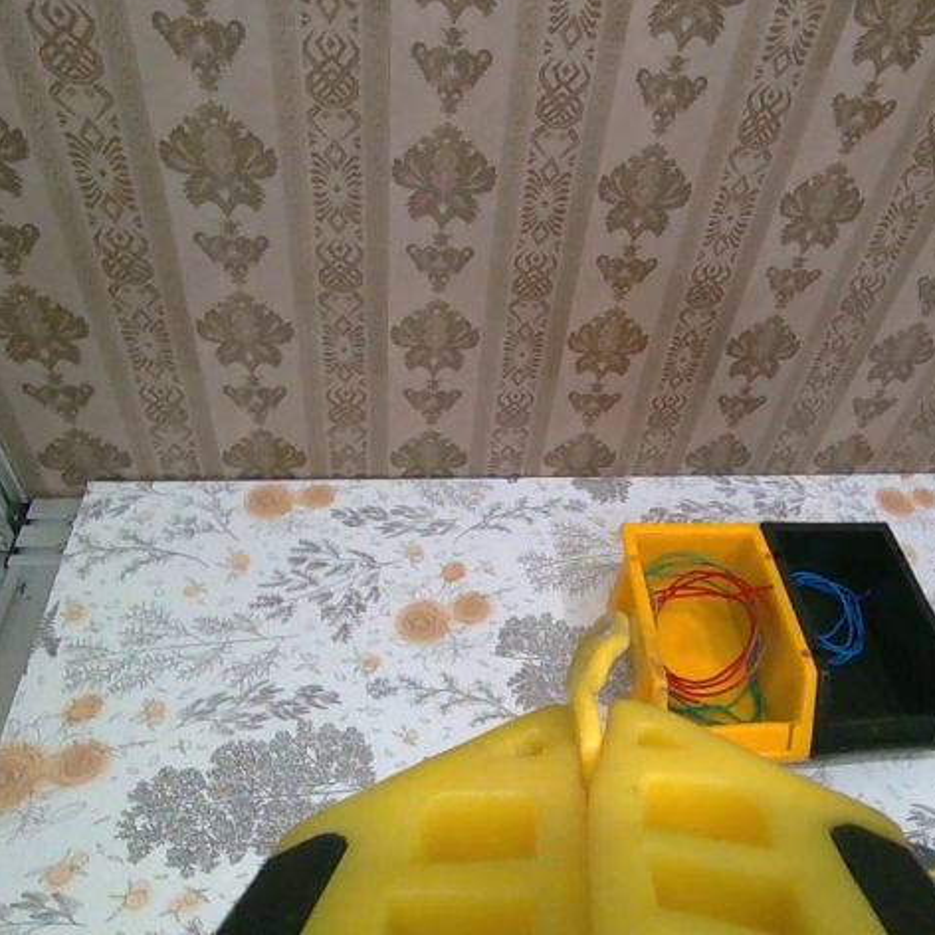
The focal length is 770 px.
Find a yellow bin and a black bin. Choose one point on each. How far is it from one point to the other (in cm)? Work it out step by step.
Yellow bin: pixel (696, 638), depth ≈ 64.0 cm
Black bin: pixel (894, 696), depth ≈ 63.0 cm
Offset across the image ≈ 16.8 cm
Depth offset = 64.0 - 63.0 = 1.0 cm
Distance = √(offset across the image² + depth offset²) = √(16.8² + 1.0²) = 16.8 cm
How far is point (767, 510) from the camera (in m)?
0.76
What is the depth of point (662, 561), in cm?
63.7
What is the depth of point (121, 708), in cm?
52.4
